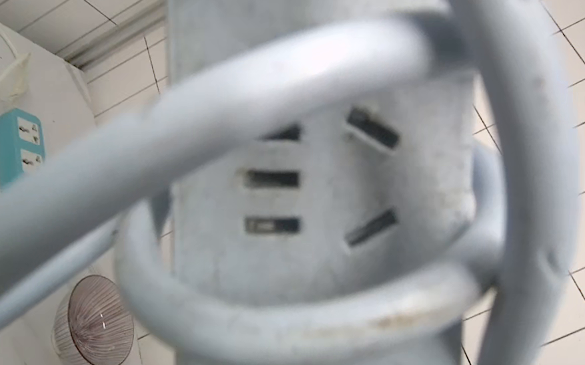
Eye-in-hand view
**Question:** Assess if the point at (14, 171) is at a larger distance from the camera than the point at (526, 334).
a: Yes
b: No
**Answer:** a

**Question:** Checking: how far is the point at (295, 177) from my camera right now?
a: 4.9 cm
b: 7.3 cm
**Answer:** b

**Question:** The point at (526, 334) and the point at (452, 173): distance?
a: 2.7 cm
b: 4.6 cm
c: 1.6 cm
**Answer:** a

